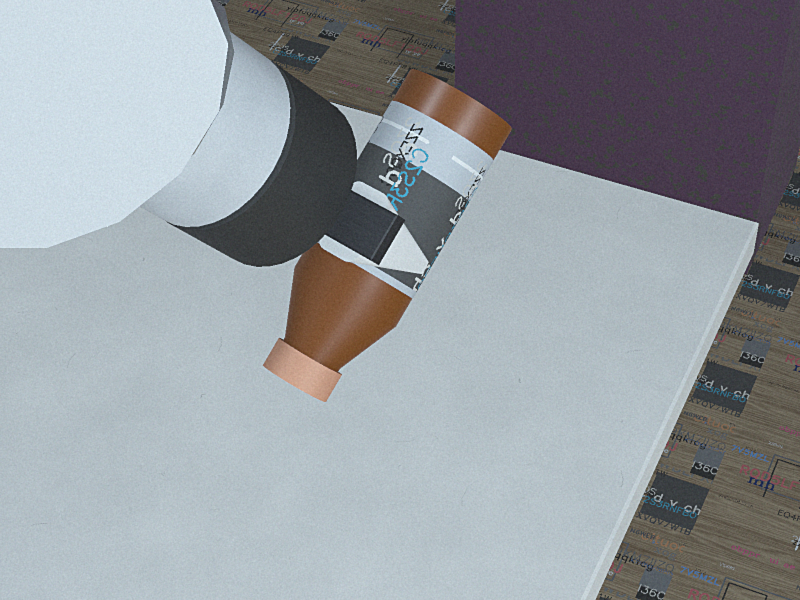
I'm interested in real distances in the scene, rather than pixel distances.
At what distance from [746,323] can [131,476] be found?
4.562ft

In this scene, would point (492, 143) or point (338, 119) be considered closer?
point (338, 119)

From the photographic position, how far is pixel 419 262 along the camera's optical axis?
2.310ft

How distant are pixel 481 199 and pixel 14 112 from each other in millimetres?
670

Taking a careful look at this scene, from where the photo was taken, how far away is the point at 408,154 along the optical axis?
2.323 feet

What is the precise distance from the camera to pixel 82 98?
52.5 cm

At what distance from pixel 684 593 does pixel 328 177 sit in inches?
55.83

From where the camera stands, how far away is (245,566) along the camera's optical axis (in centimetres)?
96.0

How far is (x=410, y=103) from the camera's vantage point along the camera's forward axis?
2.341 feet

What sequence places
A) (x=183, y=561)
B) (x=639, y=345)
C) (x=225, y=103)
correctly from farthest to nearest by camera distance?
(x=639, y=345) → (x=183, y=561) → (x=225, y=103)

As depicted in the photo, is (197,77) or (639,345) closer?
(197,77)

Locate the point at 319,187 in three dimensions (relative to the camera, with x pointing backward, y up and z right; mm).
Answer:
(-643, 41, -29)

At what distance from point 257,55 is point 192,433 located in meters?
0.44

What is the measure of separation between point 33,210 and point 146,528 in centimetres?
46.3

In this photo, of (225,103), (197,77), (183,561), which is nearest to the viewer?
(197,77)

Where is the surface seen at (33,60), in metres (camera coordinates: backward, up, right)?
(-0.507, 0.068, -0.104)

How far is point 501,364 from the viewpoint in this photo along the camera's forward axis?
1.06m

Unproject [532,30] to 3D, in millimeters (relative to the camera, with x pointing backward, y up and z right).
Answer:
(-2200, 332, 163)

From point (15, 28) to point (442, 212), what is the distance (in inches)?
9.94

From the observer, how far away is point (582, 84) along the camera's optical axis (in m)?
2.22

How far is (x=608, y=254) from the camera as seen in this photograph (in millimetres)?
1127

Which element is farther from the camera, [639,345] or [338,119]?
[639,345]

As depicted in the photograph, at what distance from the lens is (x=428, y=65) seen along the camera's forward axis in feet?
8.67
